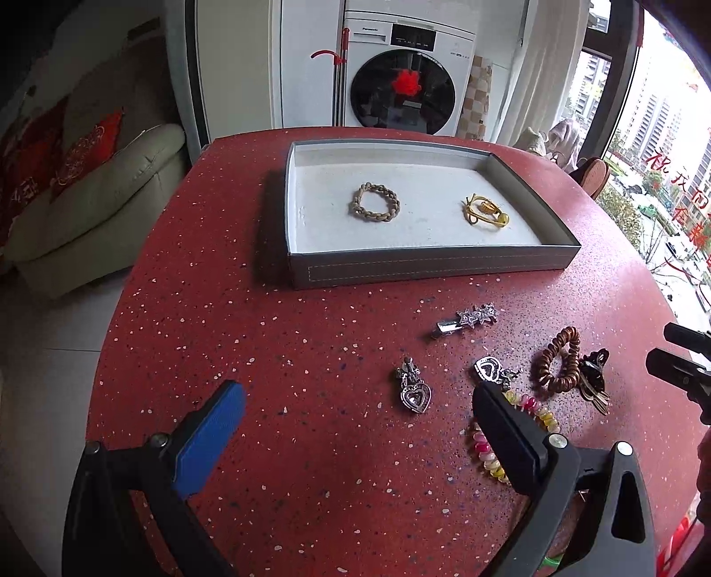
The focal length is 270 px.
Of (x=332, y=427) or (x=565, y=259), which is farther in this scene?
(x=565, y=259)

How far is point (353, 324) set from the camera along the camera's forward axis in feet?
0.618

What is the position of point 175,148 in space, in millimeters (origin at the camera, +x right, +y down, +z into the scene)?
(-658, -560, 706)

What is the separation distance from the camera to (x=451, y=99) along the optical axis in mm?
989

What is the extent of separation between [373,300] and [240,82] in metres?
0.967

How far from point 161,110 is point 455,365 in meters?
1.362

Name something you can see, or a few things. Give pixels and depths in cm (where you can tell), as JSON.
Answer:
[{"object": "grey tray", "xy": [431, 266], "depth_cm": 20.4}, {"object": "braided bracelet", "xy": [374, 202]}, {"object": "yellow hair tie", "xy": [485, 211]}, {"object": "star hair clip", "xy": [467, 318], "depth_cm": 18.6}, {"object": "heart pendant", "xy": [413, 391], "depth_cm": 15.8}]

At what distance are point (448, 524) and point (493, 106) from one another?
5.685ft

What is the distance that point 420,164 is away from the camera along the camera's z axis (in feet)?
1.117

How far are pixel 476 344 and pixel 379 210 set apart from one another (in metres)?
0.158

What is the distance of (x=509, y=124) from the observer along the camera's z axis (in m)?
0.978

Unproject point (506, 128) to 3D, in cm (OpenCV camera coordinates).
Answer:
(73.7, -87.1, 100.9)

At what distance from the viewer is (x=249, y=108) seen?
738 millimetres

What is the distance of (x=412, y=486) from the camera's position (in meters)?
0.127

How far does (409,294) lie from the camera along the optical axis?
0.207 meters

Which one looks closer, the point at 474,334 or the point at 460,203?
the point at 474,334

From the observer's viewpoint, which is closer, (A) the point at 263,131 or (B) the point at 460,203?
(B) the point at 460,203

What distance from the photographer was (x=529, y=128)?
0.752 meters
